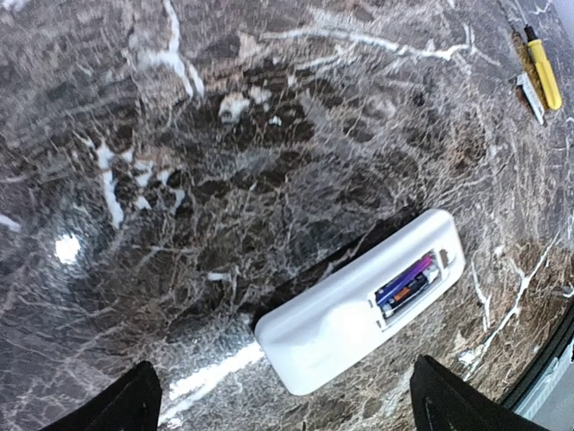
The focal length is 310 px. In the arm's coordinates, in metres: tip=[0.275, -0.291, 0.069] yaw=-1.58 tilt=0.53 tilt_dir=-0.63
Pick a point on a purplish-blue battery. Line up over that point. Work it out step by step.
Purplish-blue battery: pixel (402, 280)
Going straight down, the gripper lands at: (254, 334)
Offset right in the picture ≈ 0.078 m
Offset up in the picture ≈ 0.020 m
Picture right, in the arm's axes = (cos(yaw), sin(yaw)) = (cos(-1.58), sin(-1.58)) = (-0.009, -1.000)
Picture up, in the arm's axes = (-sin(yaw), cos(yaw)) = (1.000, -0.009)
Move = offset right × picture right + offset up × picture up = 0.078 × (-0.009, -1.000) + 0.020 × (1.000, -0.009) = (0.019, -0.078) m
New position = tip + move = (0.275, -0.291) + (0.019, -0.078) = (0.294, -0.369) m
Length of the move = √(0.019² + (-0.078)²) = 0.080 m
Lined up before the move (within 0.02 m)? 0.080 ≥ 0.02, so no
